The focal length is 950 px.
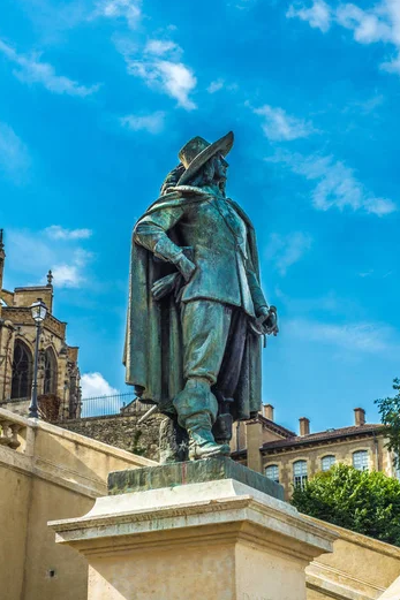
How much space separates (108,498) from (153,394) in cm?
69

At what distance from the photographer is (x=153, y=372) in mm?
5710

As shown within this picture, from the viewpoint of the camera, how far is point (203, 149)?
6280mm

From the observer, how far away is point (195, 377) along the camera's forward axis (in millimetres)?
5509

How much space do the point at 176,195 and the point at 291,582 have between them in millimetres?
2439

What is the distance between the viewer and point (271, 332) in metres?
6.08

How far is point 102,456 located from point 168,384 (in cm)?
1203

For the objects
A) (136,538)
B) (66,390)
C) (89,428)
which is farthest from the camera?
(66,390)

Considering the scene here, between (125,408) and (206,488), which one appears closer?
(206,488)

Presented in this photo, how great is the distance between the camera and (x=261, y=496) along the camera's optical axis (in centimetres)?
511

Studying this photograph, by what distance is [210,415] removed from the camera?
216 inches

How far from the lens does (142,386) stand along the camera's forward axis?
564cm

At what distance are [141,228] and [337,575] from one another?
9.14 meters

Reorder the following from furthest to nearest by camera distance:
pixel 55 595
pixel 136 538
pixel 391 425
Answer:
pixel 391 425 → pixel 55 595 → pixel 136 538

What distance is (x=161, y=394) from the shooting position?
5.72 m

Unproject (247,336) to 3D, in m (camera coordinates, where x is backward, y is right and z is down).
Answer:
(-5.98, 0.30, 0.23)

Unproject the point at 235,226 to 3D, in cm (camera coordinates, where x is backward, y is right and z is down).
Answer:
(-614, 23, -48)

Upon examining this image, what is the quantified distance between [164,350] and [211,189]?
1.16m

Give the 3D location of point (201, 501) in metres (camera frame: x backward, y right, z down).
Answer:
(-4.80, 0.01, 1.01)

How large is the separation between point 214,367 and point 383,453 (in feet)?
174

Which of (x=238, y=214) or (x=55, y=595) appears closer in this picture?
(x=238, y=214)

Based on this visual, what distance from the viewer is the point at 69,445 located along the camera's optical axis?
702 inches
